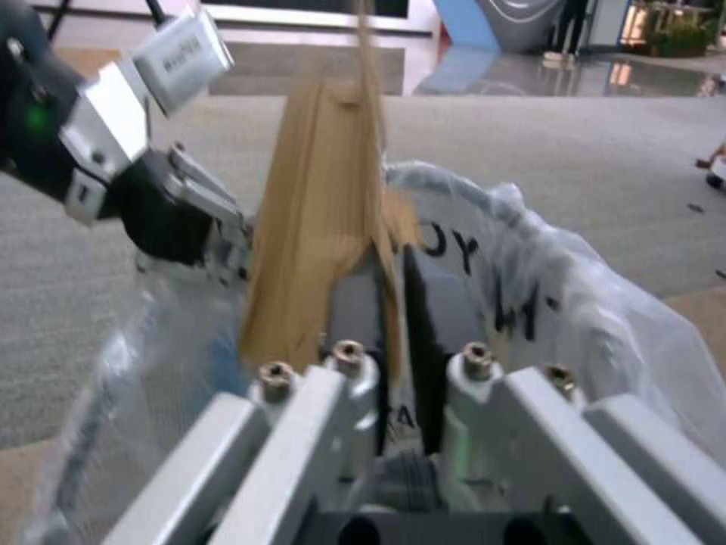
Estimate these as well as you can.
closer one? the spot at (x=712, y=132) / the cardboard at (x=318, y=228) The cardboard at (x=318, y=228) is in front.
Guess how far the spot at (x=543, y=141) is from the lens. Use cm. Somewhere near 209.8 cm.
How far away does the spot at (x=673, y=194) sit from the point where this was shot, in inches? Somewhere near 62.2 in.
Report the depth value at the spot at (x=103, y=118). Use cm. Roughly 15.8 cm from the viewpoint.
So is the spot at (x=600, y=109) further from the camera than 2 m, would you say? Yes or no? Yes.
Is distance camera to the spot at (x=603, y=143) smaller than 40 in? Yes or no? No.
